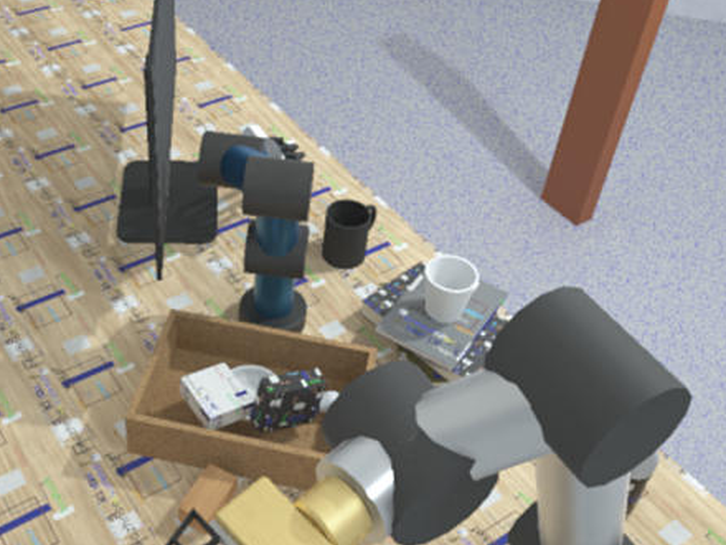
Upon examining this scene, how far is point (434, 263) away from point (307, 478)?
0.377m

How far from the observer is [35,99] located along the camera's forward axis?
70.83 inches

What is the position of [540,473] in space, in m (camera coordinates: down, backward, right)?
(0.174, -0.841, 0.153)

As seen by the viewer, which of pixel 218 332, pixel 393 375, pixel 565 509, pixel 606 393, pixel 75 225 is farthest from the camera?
pixel 75 225

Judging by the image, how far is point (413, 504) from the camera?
74.1 cm

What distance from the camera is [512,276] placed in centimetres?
257.4

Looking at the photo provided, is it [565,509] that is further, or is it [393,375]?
[565,509]

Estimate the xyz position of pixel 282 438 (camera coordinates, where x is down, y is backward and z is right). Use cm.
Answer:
(22.6, -128.6, -10.9)

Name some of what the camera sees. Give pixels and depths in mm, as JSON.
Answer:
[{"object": "box", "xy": [287, 400], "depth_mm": 1225}, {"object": "block", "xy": [208, 496], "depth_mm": 1177}, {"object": "book", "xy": [434, 334], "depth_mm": 1394}, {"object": "cup", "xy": [452, 278], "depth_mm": 1425}]

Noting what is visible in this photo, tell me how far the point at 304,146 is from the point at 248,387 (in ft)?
1.976

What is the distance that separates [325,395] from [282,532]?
22.80 inches

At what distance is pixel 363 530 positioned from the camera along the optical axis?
29.52 inches

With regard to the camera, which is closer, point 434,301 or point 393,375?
point 393,375

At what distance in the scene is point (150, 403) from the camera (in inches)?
50.46

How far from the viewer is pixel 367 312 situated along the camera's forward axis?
4.756ft

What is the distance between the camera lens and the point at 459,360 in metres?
1.365

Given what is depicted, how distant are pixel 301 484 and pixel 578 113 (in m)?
1.669

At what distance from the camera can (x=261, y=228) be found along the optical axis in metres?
1.262
